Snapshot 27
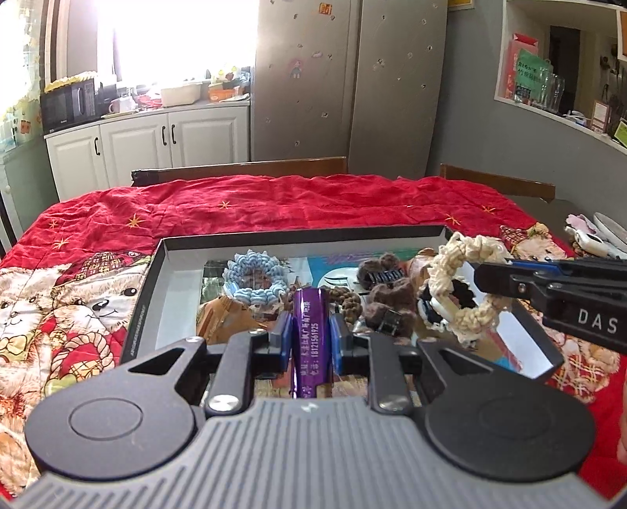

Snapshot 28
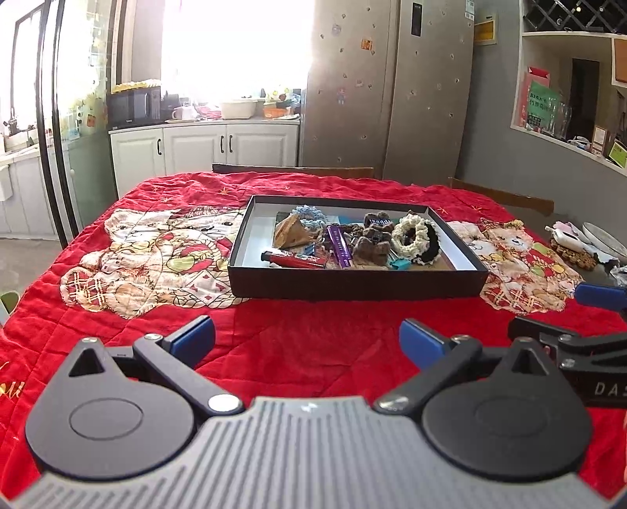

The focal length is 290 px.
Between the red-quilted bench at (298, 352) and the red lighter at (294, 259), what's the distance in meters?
0.133m.
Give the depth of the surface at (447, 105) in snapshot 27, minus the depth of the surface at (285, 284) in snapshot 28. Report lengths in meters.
0.964m.
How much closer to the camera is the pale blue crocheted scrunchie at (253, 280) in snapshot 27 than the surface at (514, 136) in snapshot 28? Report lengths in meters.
0.846m.
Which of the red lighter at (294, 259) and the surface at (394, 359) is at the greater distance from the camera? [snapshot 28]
The red lighter at (294, 259).
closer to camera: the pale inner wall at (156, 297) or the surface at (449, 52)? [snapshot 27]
The pale inner wall at (156, 297).
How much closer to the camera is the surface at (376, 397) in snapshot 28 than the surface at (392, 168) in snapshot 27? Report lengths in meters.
1.195m.
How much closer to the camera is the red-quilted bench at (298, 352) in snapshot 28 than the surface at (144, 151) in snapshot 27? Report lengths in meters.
1.167m.
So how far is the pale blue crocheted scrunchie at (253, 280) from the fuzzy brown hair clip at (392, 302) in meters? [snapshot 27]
0.122m.
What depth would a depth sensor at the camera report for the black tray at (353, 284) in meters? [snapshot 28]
0.319m.
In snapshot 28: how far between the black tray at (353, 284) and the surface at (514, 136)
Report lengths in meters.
1.375m.
